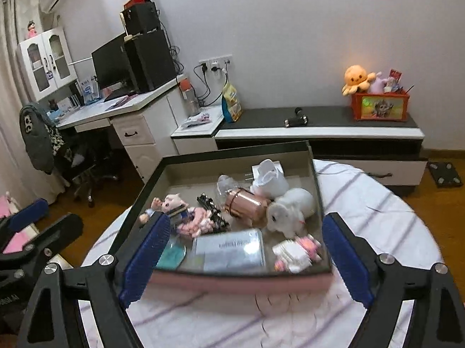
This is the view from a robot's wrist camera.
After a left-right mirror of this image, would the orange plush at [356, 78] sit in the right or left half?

left

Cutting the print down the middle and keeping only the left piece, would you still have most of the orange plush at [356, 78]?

no

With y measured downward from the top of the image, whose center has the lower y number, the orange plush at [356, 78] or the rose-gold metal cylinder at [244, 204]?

the orange plush

